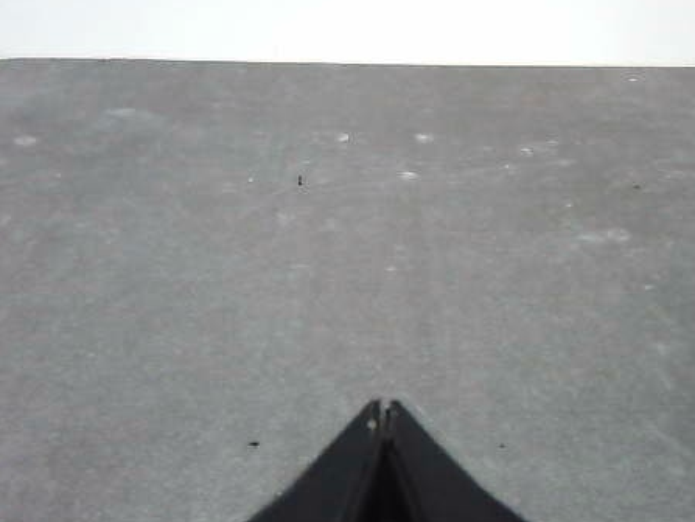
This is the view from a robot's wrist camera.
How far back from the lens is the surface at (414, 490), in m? Roughly 0.094 m from the viewpoint.
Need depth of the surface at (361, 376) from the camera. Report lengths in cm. The camera is 31.3 cm from the surface at (361, 376).
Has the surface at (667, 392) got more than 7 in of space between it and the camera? Yes.
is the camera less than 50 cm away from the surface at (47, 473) Yes.
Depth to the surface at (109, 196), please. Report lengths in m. Maybe 0.464 m.
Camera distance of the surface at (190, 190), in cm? Looks like 47.1 cm.
